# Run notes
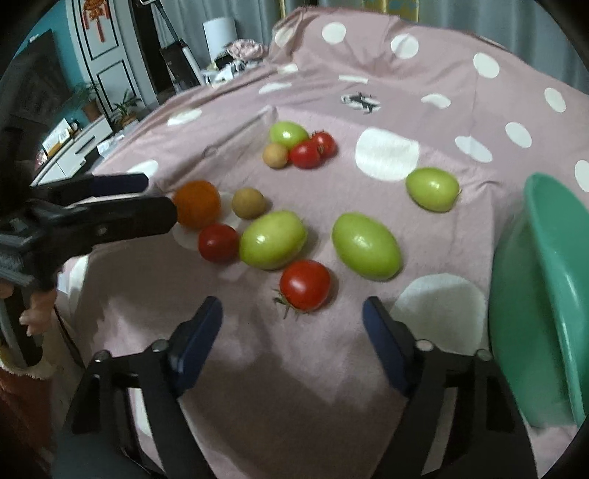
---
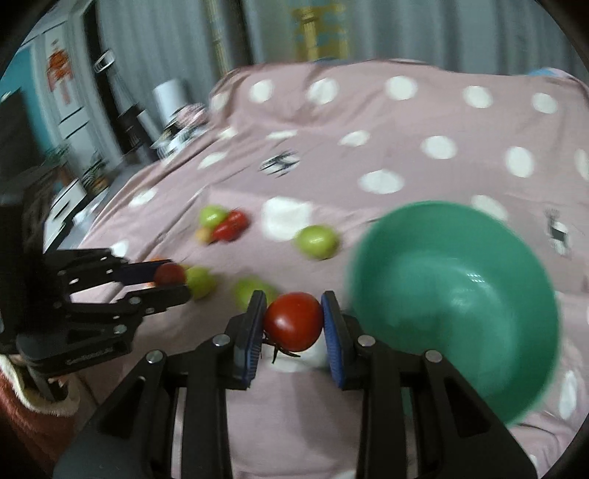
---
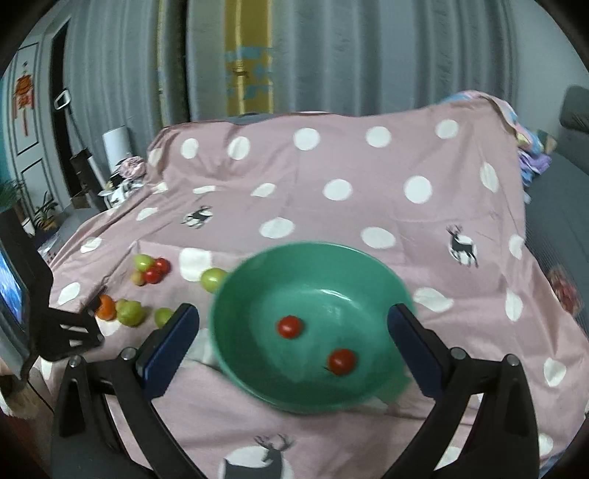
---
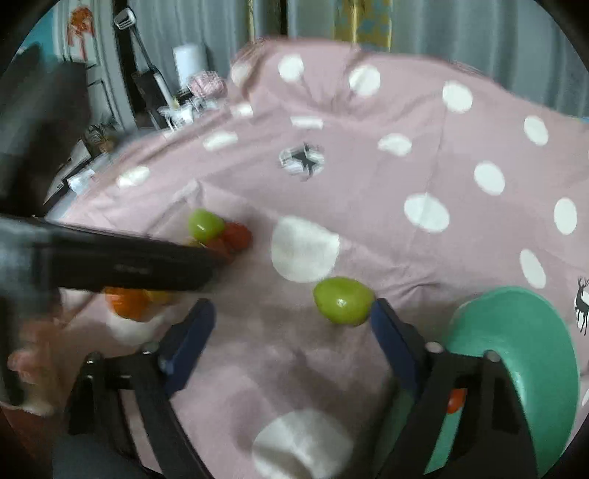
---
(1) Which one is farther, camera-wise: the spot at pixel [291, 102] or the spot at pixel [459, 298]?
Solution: the spot at pixel [291, 102]
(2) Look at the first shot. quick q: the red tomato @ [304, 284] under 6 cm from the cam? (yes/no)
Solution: no
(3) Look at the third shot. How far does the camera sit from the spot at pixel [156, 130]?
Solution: 98.5 cm
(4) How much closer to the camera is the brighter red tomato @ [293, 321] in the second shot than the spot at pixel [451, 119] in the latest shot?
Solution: 21.8 cm
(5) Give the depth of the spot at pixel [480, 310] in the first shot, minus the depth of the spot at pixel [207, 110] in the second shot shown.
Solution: -59.6 cm
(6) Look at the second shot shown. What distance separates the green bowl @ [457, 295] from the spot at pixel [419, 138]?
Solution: 37.5 cm
